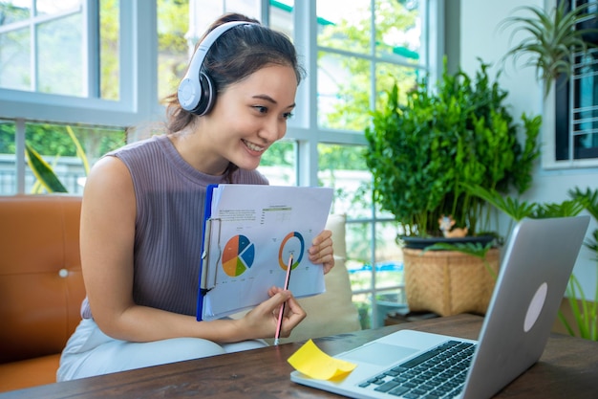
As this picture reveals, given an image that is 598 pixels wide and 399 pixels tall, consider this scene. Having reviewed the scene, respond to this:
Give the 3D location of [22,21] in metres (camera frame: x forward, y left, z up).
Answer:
(1.79, 0.97, 0.63)

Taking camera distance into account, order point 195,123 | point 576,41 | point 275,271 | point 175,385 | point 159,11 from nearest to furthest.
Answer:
point 175,385
point 275,271
point 195,123
point 159,11
point 576,41

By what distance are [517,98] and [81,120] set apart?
2318mm

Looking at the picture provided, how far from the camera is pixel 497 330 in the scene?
588 millimetres

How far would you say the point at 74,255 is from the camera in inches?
59.1

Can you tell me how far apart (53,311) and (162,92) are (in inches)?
40.8

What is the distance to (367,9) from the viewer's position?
9.45 feet

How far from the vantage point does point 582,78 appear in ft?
8.64

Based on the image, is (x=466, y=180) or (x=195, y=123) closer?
(x=195, y=123)

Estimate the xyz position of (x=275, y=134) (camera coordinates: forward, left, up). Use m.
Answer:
(1.18, 0.05, 0.15)

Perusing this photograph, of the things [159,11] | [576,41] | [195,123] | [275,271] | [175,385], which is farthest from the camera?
[576,41]

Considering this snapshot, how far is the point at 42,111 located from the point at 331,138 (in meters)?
1.43

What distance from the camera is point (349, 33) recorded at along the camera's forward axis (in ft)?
9.25

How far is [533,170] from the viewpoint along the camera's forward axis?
283cm

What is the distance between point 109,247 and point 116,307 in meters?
0.13

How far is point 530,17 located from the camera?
284 centimetres

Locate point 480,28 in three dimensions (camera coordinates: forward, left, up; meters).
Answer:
(3.12, -1.11, 1.05)

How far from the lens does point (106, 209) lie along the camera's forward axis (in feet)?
3.54

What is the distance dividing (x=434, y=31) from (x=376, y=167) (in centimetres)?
124

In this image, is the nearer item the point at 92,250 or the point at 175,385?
the point at 175,385

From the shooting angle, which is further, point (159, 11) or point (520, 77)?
point (520, 77)

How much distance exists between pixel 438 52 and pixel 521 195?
3.53ft

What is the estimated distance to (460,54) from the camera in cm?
330
